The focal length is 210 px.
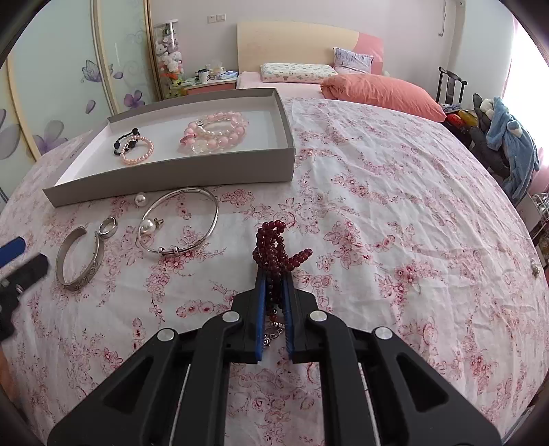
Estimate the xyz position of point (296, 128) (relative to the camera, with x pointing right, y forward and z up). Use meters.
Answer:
(0.029, 0.258, 0.123)

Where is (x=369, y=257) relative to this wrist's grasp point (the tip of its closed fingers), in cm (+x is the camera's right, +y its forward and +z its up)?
(6.5, 0.8, 1.2)

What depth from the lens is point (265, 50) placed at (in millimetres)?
1496

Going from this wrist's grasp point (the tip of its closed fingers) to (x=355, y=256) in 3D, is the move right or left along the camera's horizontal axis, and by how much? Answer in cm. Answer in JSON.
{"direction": "right", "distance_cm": 5.5}

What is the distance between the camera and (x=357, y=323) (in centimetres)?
10.9

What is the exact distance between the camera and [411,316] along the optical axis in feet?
0.351

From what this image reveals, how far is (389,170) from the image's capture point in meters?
0.207

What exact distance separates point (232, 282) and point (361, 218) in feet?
0.359

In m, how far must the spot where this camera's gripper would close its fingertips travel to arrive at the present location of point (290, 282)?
0.032

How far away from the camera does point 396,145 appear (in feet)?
0.809

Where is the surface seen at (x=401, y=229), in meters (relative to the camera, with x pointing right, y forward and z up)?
(0.107, 0.154, -0.005)

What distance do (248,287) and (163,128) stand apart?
0.282 meters

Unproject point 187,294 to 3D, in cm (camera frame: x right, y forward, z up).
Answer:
(-5.4, 12.0, -4.5)

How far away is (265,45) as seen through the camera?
1457mm

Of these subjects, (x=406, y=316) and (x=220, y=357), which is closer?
(x=220, y=357)

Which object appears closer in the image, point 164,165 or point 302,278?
point 302,278

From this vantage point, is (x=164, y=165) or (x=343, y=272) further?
(x=164, y=165)

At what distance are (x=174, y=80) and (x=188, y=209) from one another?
210.2 cm

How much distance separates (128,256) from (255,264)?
10.1cm

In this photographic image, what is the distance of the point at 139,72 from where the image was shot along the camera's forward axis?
1244 mm

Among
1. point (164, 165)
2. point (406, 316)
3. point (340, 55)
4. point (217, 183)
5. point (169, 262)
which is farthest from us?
point (340, 55)

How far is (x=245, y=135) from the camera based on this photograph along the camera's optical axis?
0.241 m

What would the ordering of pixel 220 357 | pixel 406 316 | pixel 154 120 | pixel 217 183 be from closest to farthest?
pixel 220 357, pixel 406 316, pixel 217 183, pixel 154 120

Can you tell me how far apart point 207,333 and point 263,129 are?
244 millimetres

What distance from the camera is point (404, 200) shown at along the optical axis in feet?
0.578

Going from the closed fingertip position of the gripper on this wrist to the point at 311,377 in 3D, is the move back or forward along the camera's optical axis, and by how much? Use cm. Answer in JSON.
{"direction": "back", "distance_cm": 3.9}

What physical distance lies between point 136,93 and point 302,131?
74.93 inches
